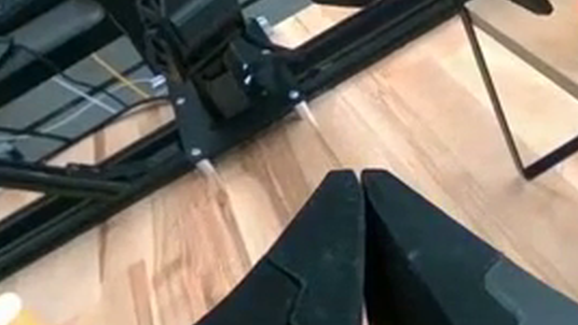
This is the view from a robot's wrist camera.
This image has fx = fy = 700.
Which is more close to camera, the surface at (523, 302) or the surface at (39, 304)? The surface at (523, 302).
Depth reading at the surface at (100, 37)? No need to be exact. Approximately 39 inches.
Range to the surface at (331, 61)? No need to be exact. Approximately 27 inches.
How much distance lies between the surface at (331, 61) and the surface at (576, 317), point to point? No need to be exact. Approximately 25 inches.
